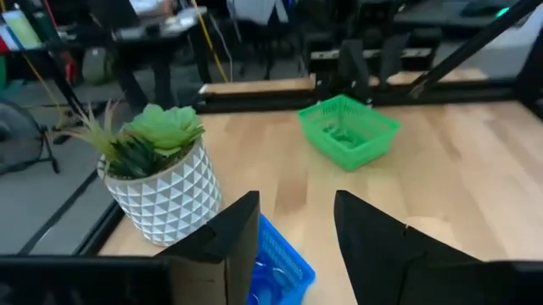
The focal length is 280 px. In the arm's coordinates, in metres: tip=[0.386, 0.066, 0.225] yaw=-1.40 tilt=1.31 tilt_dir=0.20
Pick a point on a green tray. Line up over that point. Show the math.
Green tray: pixel (361, 152)
Spot straight below the gripper: below the image
Gap right in the image ≈ 0.106 m
Gap up in the image ≈ 0.273 m
Image right, in the arm's axes = (cos(yaw), sin(yaw)) = (cos(-1.40), sin(-1.40)) = (0.170, -0.985)
Image up, in the arm's axes = (-sin(yaw), cos(yaw)) = (0.985, 0.170)
Move = gap right × image right + gap up × image up = 0.106 × (0.170, -0.985) + 0.273 × (0.985, 0.170) = (0.287, -0.058) m
Goal = tip + move = (0.386, 0.066) + (0.287, -0.058) = (0.673, 0.008) m
Length of the move = √(0.287² + (-0.058)²) = 0.293 m
Lined up to begin with (within 0.02 m)? 0.293 ≥ 0.02, so no
